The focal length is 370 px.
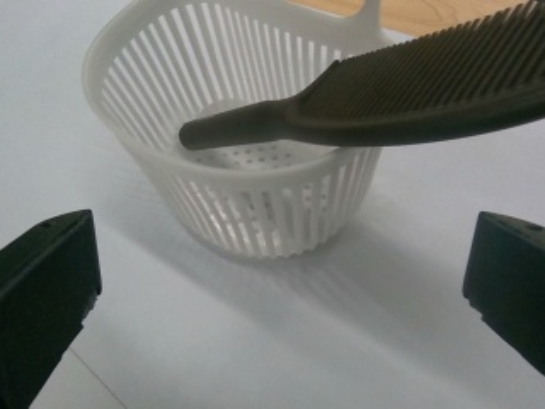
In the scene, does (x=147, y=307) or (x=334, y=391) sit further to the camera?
(x=147, y=307)

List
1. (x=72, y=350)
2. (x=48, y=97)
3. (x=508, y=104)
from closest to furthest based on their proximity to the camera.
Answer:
(x=508, y=104)
(x=72, y=350)
(x=48, y=97)

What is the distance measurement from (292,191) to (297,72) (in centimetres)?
8.5

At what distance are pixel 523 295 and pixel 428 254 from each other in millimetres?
119

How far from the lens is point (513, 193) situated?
207 millimetres

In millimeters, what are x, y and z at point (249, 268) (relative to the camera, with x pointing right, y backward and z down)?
(-13, -203, 35)

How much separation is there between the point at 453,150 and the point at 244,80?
0.131 meters

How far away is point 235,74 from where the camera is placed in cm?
22.7

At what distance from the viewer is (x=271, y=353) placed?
180 millimetres

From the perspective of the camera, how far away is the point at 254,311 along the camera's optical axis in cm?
19.1

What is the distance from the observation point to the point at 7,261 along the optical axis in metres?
0.063

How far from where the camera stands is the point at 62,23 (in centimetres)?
35.1

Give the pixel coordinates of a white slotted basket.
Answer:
(244, 171)

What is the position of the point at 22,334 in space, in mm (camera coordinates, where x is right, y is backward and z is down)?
(-43, -60, 22)

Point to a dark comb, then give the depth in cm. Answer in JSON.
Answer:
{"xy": [431, 91], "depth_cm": 10.0}

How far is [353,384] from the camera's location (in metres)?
0.170

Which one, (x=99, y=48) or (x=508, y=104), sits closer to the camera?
(x=508, y=104)

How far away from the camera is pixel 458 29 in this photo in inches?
4.55
